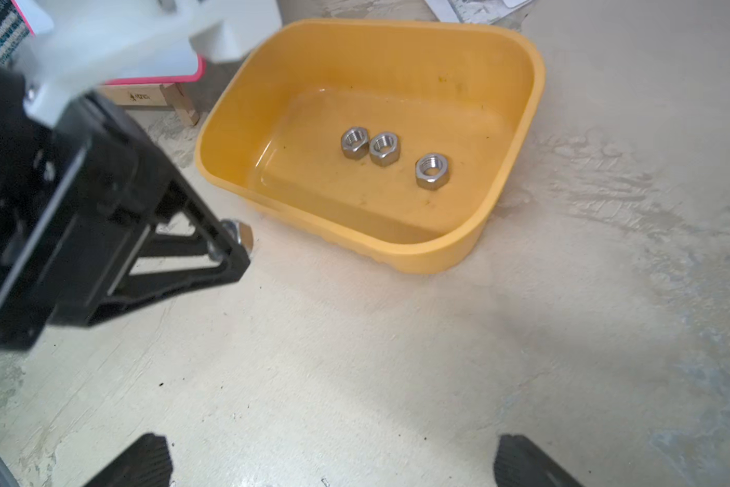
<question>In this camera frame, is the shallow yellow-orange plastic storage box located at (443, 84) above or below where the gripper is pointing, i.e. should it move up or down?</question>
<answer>Up</answer>
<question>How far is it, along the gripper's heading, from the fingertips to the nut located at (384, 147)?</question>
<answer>Around 25.3 cm</answer>
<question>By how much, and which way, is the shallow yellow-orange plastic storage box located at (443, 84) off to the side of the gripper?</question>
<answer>Right: 8.8 cm</answer>
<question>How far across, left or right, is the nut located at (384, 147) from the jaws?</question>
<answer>Right: 4.3 cm</answer>
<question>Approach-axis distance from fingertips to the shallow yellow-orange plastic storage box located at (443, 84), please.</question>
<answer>Around 25.5 cm</answer>
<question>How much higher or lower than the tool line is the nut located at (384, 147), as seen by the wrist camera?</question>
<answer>Up: 3.2 cm</answer>
